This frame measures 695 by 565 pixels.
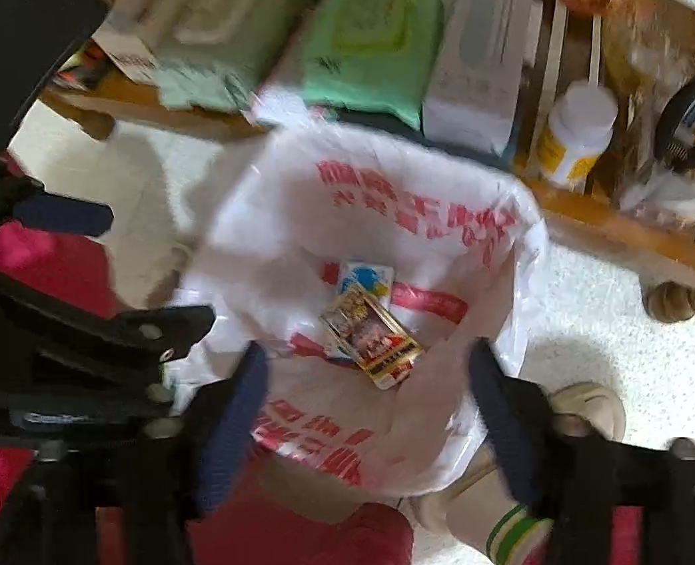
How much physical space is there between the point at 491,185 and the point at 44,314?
25.8cm

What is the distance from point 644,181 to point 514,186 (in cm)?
10.2

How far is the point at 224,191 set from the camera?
21.59 inches

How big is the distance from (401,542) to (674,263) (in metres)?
0.39

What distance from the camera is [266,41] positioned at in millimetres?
322

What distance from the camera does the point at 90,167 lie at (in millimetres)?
620

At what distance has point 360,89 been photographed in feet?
0.93

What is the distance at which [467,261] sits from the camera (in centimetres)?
36.3

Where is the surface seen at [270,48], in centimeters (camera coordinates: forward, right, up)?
(33.2, -7.5, 21.5)

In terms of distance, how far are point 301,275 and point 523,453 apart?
1.207ft

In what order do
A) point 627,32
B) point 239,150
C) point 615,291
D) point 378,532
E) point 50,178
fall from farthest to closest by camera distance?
point 50,178, point 239,150, point 615,291, point 378,532, point 627,32

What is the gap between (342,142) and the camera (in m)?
0.29

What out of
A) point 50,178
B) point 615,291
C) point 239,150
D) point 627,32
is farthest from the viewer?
point 50,178

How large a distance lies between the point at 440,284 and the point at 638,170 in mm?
242

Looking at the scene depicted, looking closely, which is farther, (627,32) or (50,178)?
(50,178)

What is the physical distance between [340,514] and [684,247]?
1.538 ft

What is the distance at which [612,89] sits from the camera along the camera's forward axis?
0.955 feet

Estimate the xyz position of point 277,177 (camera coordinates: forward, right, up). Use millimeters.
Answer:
(316, -56, 83)

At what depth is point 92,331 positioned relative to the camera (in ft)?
0.31

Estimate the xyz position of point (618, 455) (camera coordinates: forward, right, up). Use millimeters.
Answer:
(67, 56, -38)

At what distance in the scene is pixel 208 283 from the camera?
0.29 metres

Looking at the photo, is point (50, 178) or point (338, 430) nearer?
point (338, 430)

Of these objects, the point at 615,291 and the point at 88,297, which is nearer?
the point at 88,297
